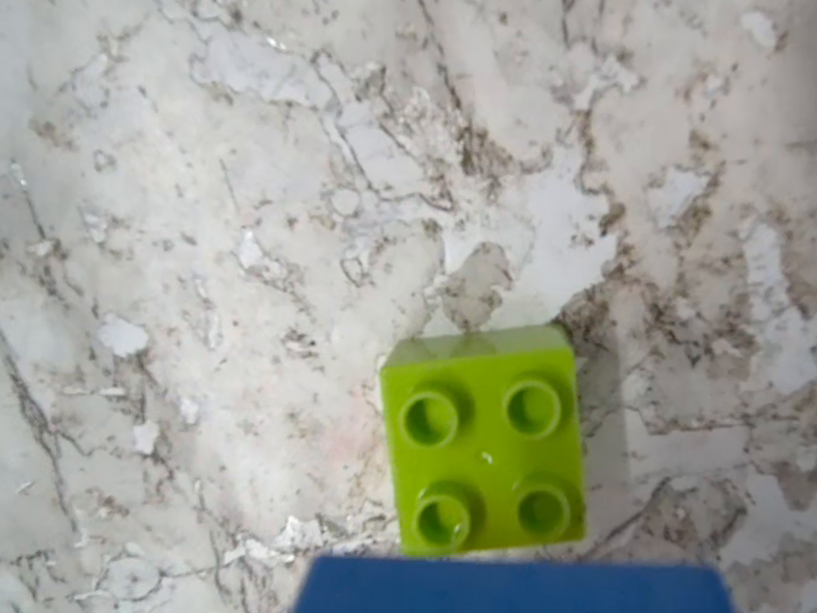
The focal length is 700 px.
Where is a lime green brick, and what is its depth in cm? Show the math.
Location: (484, 443)
Edge pixels: (389, 451), (581, 432)
Apparent size = sqrt((581 - 389)**2 + (451 - 432)**2) = 193 px
Physical size ~ 3.1 cm
Depth = focal length * physical size / apparent size = 700 * 3.1 / 193 = 11.2 cm
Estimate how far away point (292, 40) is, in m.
0.122
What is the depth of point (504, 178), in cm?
12.5
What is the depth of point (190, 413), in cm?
13.5
